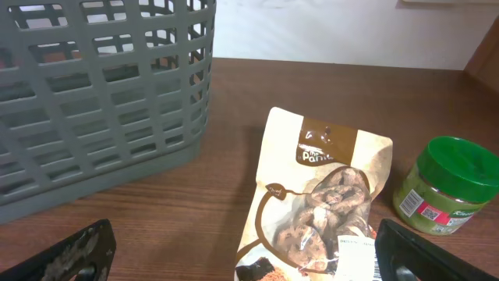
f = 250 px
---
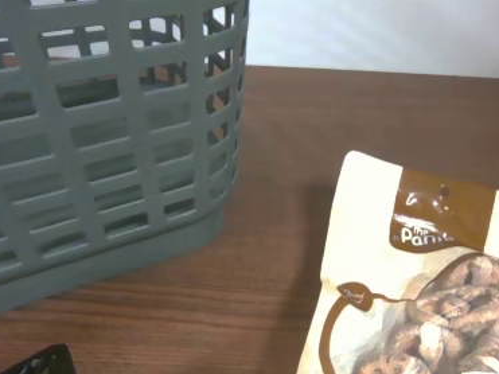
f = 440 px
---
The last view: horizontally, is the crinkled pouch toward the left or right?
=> right
